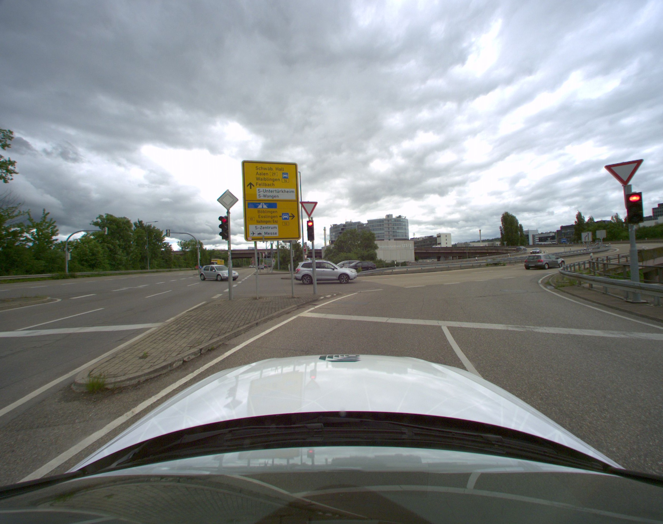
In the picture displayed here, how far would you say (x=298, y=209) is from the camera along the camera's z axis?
34.5 ft

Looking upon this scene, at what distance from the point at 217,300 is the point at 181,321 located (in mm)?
4229

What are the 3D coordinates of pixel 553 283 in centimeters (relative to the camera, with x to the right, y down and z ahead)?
(1181, 121, 1349)

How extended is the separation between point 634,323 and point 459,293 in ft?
17.9

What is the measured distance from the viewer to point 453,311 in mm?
7194

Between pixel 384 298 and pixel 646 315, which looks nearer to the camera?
pixel 646 315

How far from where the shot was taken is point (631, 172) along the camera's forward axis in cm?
769

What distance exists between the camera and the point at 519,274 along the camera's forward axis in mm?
20099

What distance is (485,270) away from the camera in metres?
26.7

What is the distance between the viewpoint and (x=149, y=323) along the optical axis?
21.3 feet

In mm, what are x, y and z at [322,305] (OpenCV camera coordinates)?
(-481, 1534, 8646)

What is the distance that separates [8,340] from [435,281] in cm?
1778

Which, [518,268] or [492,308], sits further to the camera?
[518,268]

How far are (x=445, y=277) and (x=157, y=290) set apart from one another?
781 inches

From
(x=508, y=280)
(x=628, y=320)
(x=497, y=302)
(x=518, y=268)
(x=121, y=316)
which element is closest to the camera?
(x=628, y=320)

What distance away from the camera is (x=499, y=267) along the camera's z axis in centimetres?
2918

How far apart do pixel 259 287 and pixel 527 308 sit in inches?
539

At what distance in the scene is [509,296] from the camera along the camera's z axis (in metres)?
9.76

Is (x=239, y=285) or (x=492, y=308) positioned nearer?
(x=492, y=308)

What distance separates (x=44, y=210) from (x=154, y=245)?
26.9 metres

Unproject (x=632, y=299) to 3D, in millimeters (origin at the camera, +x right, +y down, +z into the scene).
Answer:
(8971, 1167, 7518)

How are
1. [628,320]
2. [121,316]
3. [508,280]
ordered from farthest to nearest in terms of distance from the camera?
[508,280], [121,316], [628,320]

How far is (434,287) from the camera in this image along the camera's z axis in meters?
13.6
